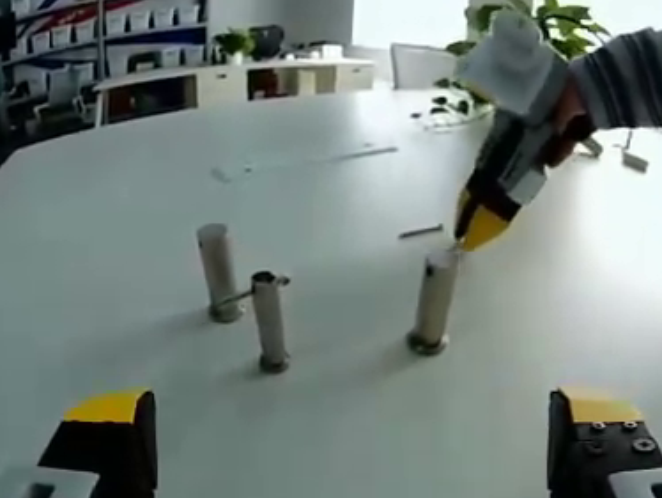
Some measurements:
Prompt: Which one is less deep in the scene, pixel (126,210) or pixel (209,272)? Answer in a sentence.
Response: Comparing pixel (126,210) with pixel (209,272), the nearer to the camera is pixel (209,272).

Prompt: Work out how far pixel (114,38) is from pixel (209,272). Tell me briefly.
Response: The distance from pixel (114,38) to pixel (209,272) is 198.6 in.

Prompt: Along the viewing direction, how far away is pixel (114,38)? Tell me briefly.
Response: Measured from the camera, pixel (114,38) is 141.8 in away.

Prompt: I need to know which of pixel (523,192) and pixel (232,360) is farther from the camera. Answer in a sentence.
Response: Of pixel (523,192) and pixel (232,360), the more distant from the viewpoint is pixel (523,192).

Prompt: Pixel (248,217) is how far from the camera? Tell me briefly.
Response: The scene depth at pixel (248,217) is 15.1 in.

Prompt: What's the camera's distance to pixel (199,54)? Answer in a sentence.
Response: From where the picture was taken, pixel (199,54) is about 168.3 in away.

